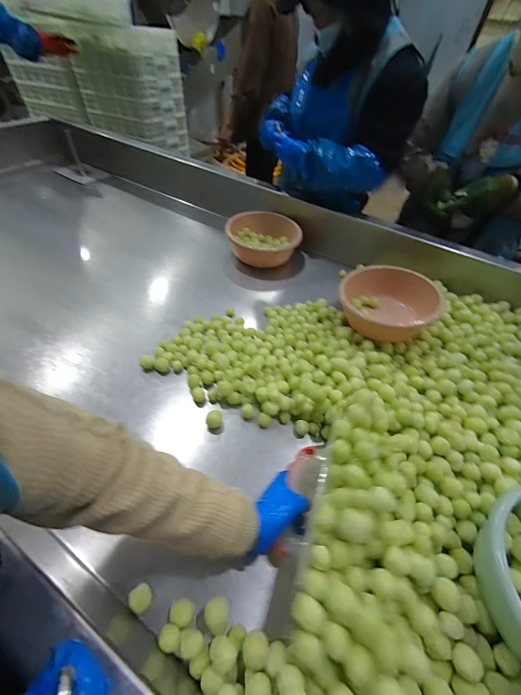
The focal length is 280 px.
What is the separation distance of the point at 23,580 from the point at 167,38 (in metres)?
2.55

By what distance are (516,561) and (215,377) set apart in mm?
554

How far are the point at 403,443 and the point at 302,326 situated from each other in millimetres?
355

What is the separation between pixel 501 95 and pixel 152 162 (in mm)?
1155

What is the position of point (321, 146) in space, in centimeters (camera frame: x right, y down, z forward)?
(17.7, -57.7, 81.2)

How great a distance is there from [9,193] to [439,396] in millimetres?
1581

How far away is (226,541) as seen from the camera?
0.35m

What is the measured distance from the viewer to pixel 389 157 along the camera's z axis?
881 mm

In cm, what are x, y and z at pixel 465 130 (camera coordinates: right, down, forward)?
(59.8, -63.5, 82.6)

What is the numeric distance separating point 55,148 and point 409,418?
1689 mm

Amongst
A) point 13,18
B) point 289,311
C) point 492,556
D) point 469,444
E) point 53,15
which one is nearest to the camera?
point 492,556

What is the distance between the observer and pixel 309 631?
29.7cm

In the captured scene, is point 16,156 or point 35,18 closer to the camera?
point 16,156

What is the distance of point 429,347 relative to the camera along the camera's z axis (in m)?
0.69

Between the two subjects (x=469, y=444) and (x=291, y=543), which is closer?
(x=291, y=543)

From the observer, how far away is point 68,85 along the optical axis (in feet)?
5.97

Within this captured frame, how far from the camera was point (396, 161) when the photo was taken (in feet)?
2.95

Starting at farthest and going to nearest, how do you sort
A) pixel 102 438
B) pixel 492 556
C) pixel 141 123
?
pixel 141 123, pixel 492 556, pixel 102 438

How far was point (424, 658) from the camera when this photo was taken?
0.29 m

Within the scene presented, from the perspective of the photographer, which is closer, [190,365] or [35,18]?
[190,365]

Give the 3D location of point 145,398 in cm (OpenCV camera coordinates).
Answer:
(-24.3, 10.8, 59.8)

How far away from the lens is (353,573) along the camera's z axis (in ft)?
1.11

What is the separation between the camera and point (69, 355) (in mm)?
634
